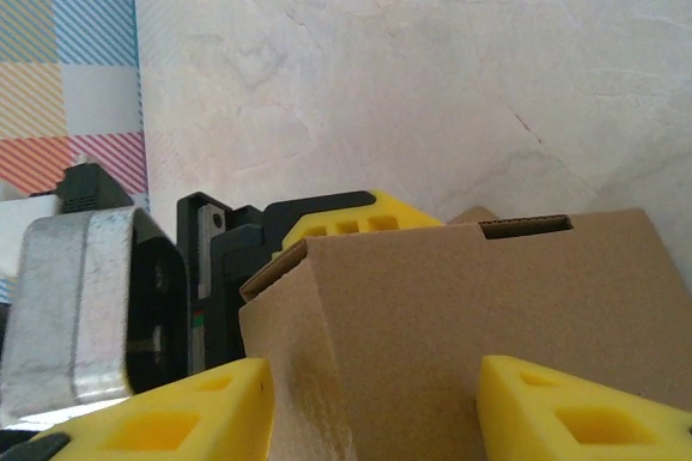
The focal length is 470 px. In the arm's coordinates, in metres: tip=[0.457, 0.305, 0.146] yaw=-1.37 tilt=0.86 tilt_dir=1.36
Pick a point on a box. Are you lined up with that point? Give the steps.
Box: at (468, 310)
Where the gripper would land, going straight down: (374, 381)
Error right in the image ≈ 0.007 m
Error up in the image ≈ 0.012 m
Image right, in the arm's axes = (cos(yaw), sin(yaw)) = (cos(-1.37), sin(-1.37)) = (0.199, -0.980)
Image up, in the arm's axes = (-sin(yaw), cos(yaw)) = (0.980, 0.199)
Move = error right × image right + error up × image up = 0.007 × (0.199, -0.980) + 0.012 × (0.980, 0.199) = (0.013, -0.004) m
New position = tip + move = (0.457, 0.305) + (0.013, -0.004) = (0.470, 0.301) m
Distance to move = √(0.013² + (-0.004)²) = 0.014 m
Lined up (within 0.02 m)? 0.014 < 0.02, so yes
